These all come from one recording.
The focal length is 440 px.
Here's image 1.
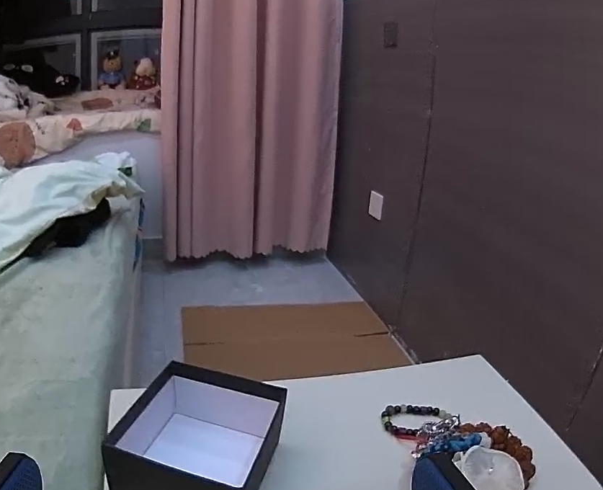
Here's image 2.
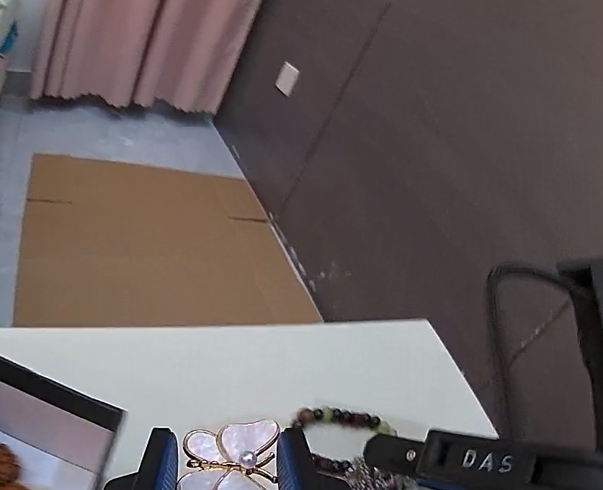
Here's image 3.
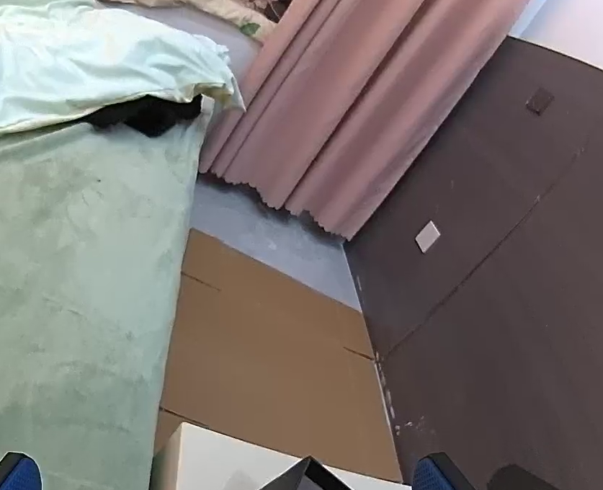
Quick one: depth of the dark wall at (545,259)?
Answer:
1.0 metres
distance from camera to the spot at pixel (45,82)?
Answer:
0.5 metres
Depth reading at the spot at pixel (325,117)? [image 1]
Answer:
1.8 metres
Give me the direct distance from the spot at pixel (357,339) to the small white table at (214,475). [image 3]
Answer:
1.2 metres
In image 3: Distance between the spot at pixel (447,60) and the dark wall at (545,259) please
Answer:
0.8 metres
